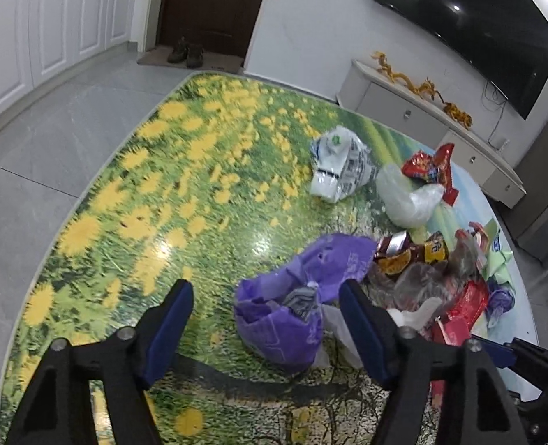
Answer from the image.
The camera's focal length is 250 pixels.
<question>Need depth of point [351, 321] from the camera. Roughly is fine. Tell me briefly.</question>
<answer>Roughly 0.10 meters from the viewpoint.</answer>
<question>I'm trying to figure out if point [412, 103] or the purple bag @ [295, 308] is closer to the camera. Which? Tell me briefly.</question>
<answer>Looks like the purple bag @ [295, 308].</answer>
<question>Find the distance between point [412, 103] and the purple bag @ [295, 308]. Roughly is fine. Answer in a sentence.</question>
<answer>The distance is about 1.41 meters.</answer>
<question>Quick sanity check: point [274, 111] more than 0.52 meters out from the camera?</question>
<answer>no</answer>
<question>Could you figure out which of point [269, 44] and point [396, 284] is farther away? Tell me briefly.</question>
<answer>Point [269, 44], by depth.</answer>
